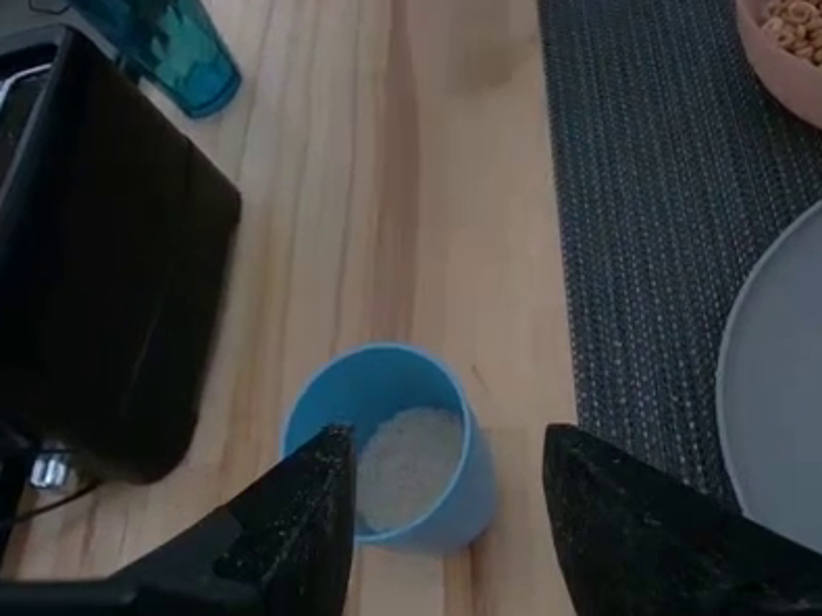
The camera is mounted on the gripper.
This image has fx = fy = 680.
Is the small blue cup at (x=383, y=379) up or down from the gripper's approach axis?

down

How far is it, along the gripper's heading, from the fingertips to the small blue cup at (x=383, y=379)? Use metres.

~0.175 metres

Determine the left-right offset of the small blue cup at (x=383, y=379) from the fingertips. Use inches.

left: 0.7 inches

